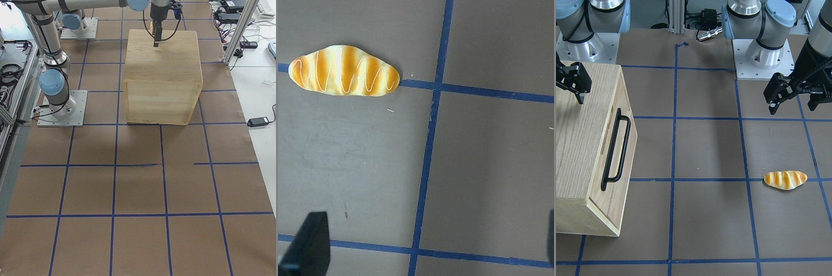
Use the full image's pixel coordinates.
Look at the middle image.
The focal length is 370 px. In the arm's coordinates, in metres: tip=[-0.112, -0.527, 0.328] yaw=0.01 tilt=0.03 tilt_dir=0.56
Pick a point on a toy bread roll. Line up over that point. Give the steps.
Toy bread roll: at (344, 73)
Where the gripper would land: (419, 113)
Offset right in the image: about -0.089 m
Offset up in the image: about 0.055 m
Image right, in the arm's axes = (cos(yaw), sin(yaw)) = (cos(0.01), sin(0.01)) = (1.000, 0.010)
Image up, in the arm's axes = (-sin(yaw), cos(yaw)) = (-0.010, 1.000)
Move = offset right * image right + offset up * image up = -0.089 * (1.000, 0.010) + 0.055 * (-0.010, 1.000) = (-0.090, 0.054) m
New position = tip + move = (-0.112, -0.527) + (-0.090, 0.054) = (-0.202, -0.473) m
Length of the move = sqrt((-0.090)^2 + 0.054^2) = 0.105 m
Lined up before the move (within 0.02 m)? 0.105 >= 0.02, so no
